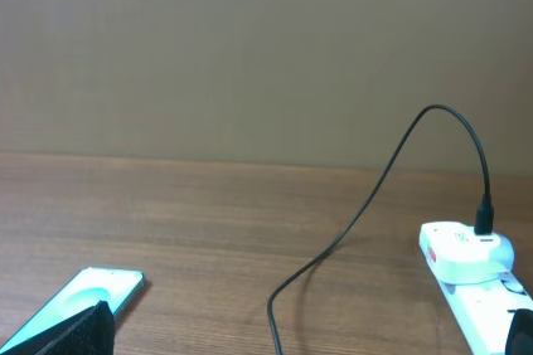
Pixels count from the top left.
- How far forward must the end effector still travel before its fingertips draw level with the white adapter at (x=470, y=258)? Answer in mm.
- 215 millimetres.
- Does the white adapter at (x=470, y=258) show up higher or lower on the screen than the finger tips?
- Higher.
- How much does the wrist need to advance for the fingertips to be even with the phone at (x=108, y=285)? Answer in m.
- 0.227 metres.
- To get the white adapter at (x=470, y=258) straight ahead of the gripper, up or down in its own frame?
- Down.
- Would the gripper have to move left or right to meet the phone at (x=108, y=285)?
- Left.
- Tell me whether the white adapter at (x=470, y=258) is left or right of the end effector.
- Right.
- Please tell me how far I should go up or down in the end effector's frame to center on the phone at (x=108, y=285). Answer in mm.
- 175 millimetres down.
